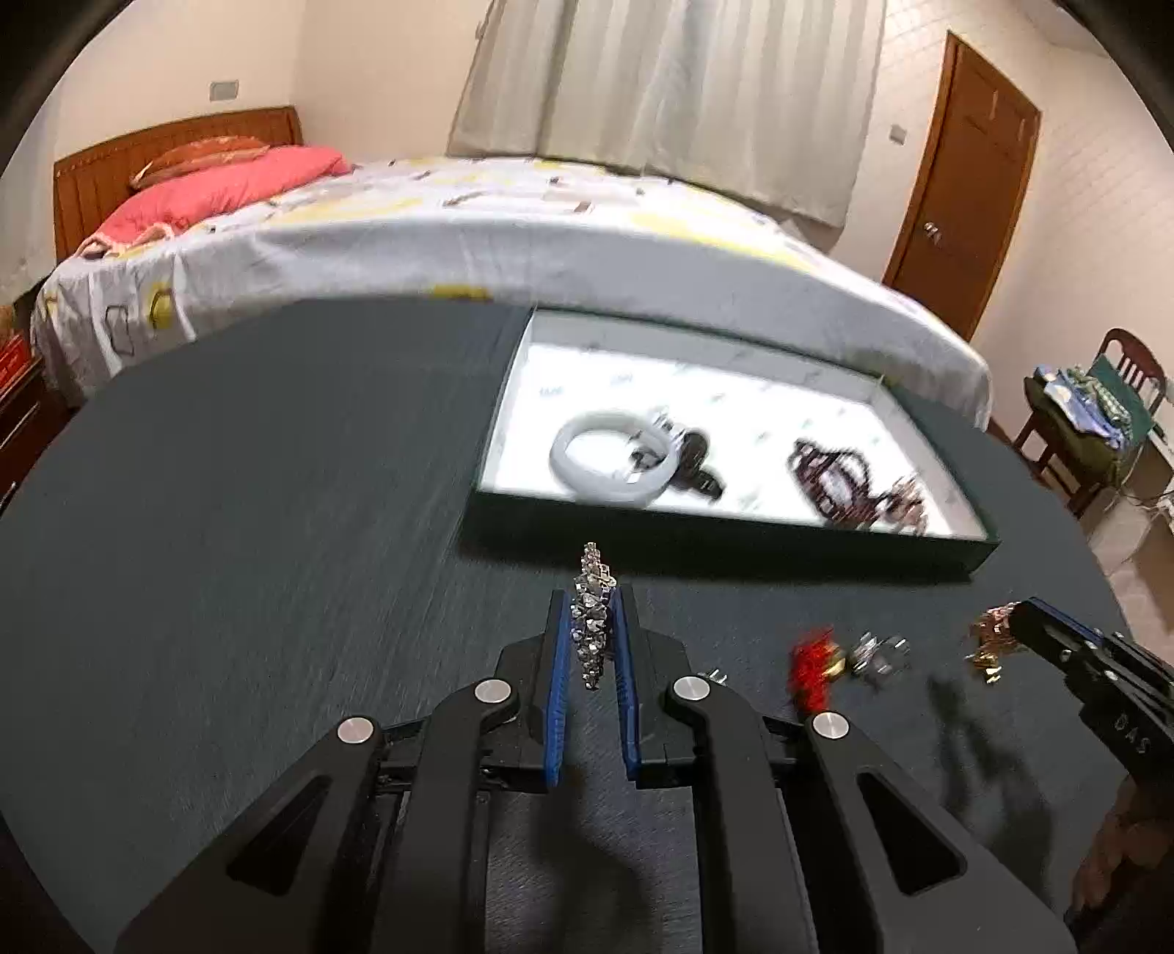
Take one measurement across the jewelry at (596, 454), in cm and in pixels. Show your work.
Physical size ≈ 6.9 cm
Edge pixels: (550, 450), (678, 463)
Size in pixels = √((678 − 550)² + (463 − 450)²) = 129 px
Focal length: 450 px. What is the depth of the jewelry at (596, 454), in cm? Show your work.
Distance from the camera = focal length × physical size / size in pixels = 450 × 6.9 / 129 = 24.1 cm
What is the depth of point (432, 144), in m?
1.391
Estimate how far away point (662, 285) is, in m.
0.481
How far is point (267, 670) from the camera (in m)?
0.136
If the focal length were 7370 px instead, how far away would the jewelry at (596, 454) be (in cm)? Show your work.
Distance from the camera = focal length × physical size / size in pixels = 7370 × 6.9 / 129 = 394.2 cm
